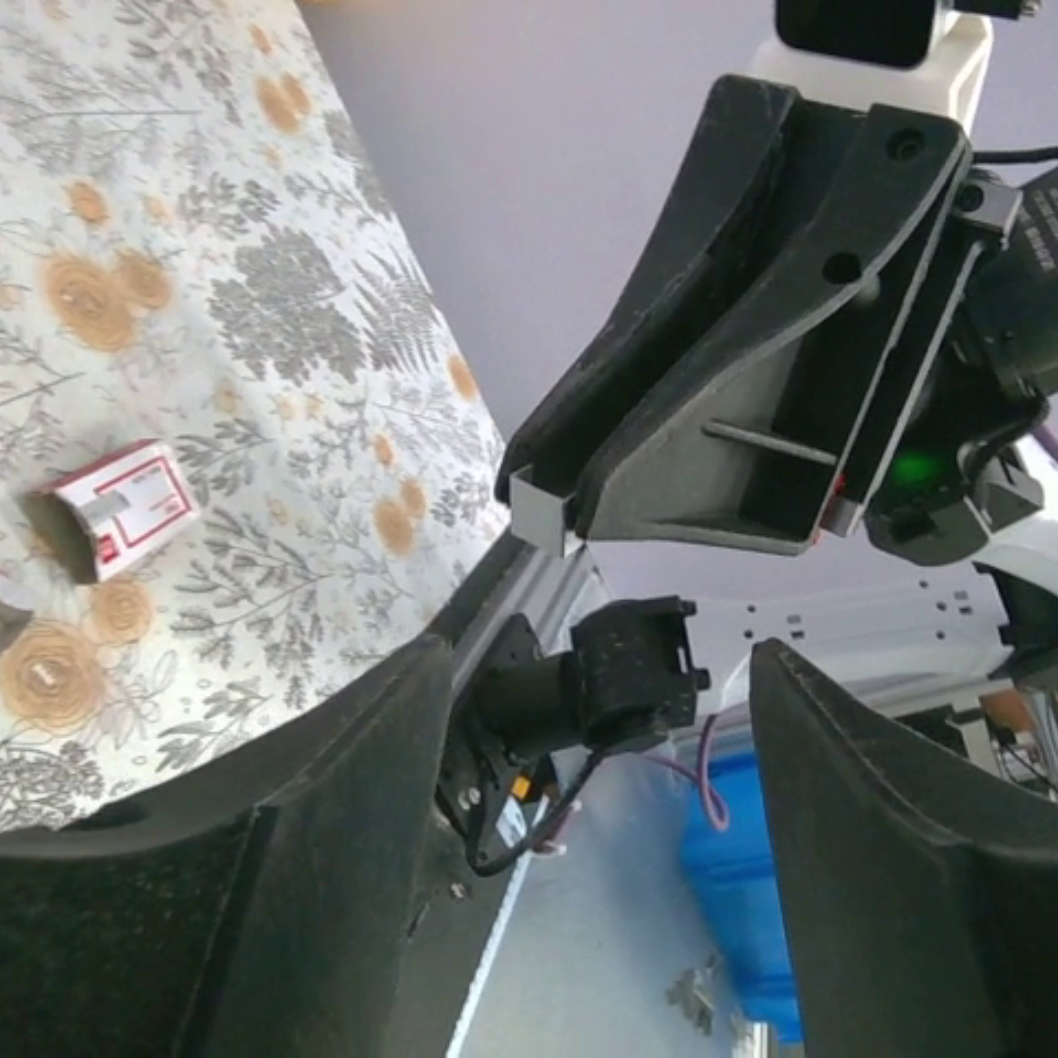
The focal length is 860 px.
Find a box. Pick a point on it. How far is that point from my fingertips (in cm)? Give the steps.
Where the fingertips would meet: at (593, 648), depth ≈ 14.9 cm
Box: at (117, 508), depth ≈ 33.9 cm
Forward = object depth - fingertip depth = 33.9 - 14.9 = 19.0 cm
Right of the fingertips ≈ -19.5 cm
Down from the fingertips ≈ -3.2 cm
Distance = √(forward² + right² + down²) = √(19.0² + (-19.5)² + (-3.2)²) = 27.4 cm
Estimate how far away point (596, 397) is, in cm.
16.5
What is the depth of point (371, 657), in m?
0.489
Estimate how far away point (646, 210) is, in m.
0.735
